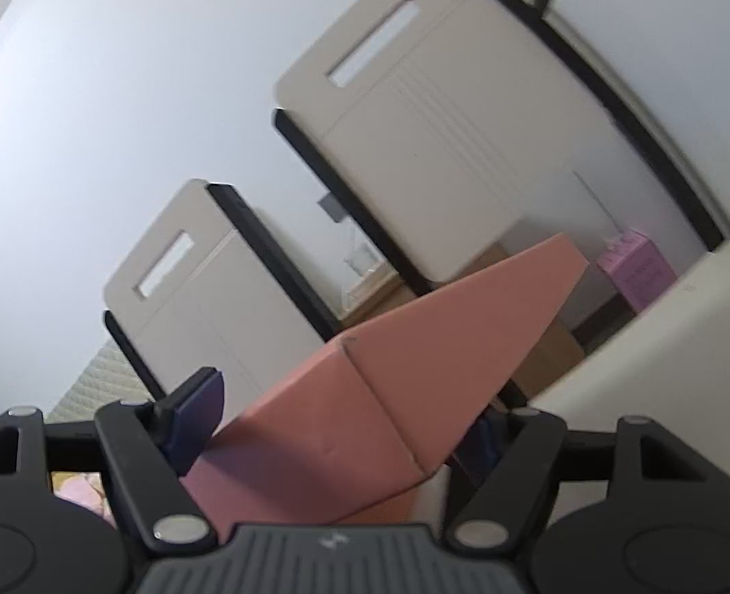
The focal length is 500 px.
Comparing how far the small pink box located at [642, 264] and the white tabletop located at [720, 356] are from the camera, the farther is the small pink box.
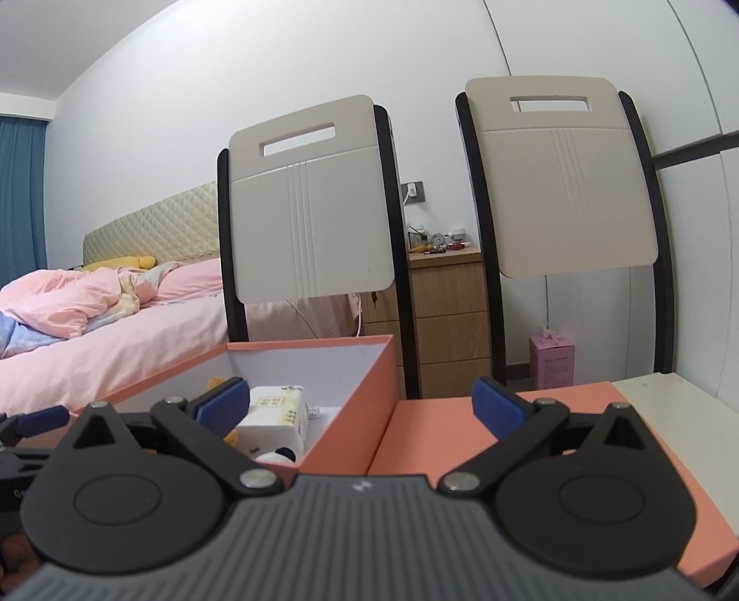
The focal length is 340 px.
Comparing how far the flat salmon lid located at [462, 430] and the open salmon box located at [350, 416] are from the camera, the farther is the flat salmon lid.
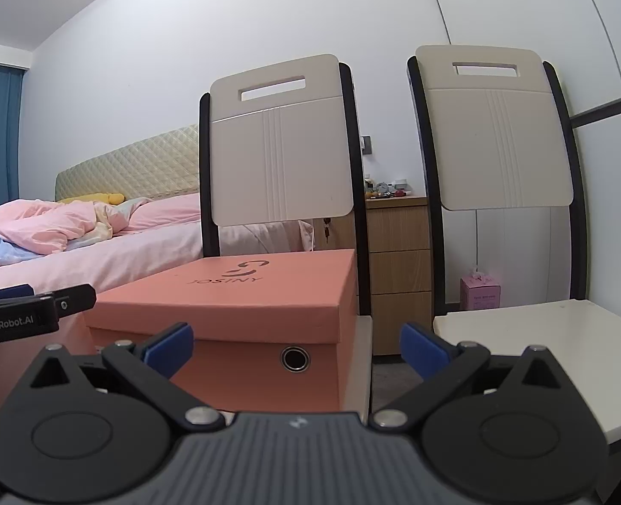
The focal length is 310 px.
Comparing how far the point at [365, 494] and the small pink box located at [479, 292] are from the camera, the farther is the small pink box located at [479, 292].
